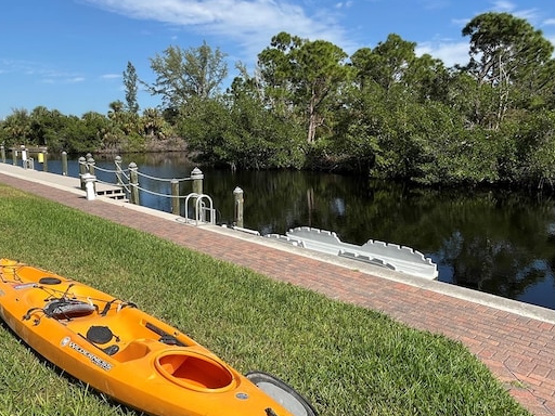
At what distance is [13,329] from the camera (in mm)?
3516

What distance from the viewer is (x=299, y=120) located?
35.7 m

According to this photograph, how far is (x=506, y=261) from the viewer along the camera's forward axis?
10.9 meters

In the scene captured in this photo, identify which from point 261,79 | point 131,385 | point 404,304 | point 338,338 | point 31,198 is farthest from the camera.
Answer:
point 261,79

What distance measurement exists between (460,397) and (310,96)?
112 feet

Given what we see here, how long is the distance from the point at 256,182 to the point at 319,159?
25.5ft

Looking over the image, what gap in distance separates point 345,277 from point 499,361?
234cm

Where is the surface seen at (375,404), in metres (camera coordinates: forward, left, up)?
(2.88, -0.67, -1.34)

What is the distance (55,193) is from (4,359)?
1041cm

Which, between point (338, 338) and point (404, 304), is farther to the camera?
point (404, 304)

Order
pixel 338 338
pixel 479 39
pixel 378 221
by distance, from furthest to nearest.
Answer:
pixel 479 39 > pixel 378 221 > pixel 338 338

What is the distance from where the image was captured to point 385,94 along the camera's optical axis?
1104 inches

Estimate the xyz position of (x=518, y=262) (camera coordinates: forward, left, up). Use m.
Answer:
(10.82, -6.11, -1.39)

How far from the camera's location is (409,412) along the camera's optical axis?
9.23 feet

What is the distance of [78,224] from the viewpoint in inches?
302

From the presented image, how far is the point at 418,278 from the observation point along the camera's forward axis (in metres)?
5.65

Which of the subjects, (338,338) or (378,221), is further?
(378,221)

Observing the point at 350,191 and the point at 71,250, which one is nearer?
the point at 71,250

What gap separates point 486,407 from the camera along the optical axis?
2869mm

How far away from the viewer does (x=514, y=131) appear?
69.2 feet

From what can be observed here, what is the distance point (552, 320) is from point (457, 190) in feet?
62.8

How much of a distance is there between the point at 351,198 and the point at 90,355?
1824 centimetres

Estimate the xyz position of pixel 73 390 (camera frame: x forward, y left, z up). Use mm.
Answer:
(2879, 1416, -1264)
